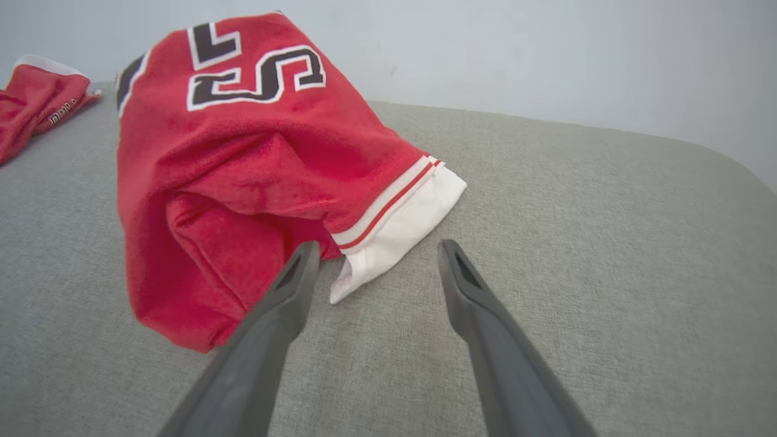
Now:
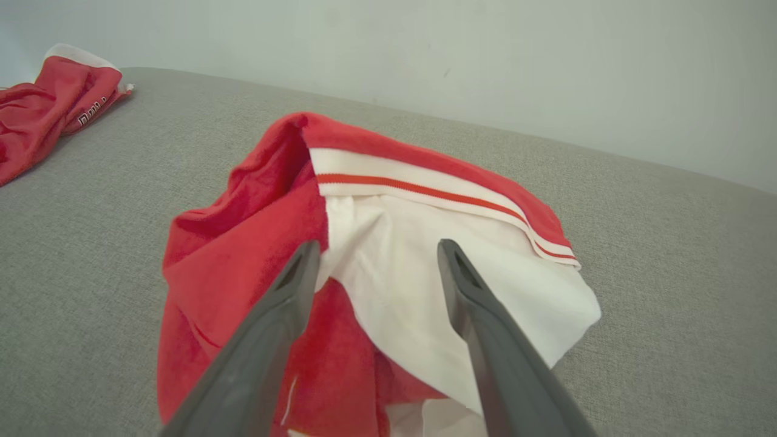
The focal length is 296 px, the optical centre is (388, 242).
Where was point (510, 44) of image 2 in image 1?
[446, 38]
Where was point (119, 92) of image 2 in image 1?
[88, 96]
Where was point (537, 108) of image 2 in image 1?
[478, 94]
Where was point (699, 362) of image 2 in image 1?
[613, 252]
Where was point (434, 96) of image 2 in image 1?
[387, 90]
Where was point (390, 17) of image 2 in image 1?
[339, 21]
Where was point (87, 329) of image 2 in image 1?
[66, 277]
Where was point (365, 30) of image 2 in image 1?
[318, 34]
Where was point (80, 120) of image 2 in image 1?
[51, 119]
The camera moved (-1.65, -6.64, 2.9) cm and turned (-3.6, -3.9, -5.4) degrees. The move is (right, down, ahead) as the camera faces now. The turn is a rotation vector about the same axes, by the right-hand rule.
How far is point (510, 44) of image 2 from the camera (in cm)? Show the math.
In image 1: (446, 38)
Lens distortion: small
With the camera's turn undone = (446, 38) rotated by (3.6, 3.9, 5.4) degrees = (492, 13)
Parallax in y = 13 − 44 = -31 px
Pixels from centre = 13 − 242 = -229 px
Depth = (focal length × move down − pixels from centre × move ahead) / parallax = (296 × (-6.64) − (-229) × 2.9) / (-31) = (-1965.44 − (-664.1)) / (-31) = -1301.34 / (-31) = 42.0 cm
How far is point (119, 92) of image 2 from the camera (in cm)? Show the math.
In image 1: (88, 96)
Lens distortion: too large to triangulate
Depth ≈ 35.5 cm
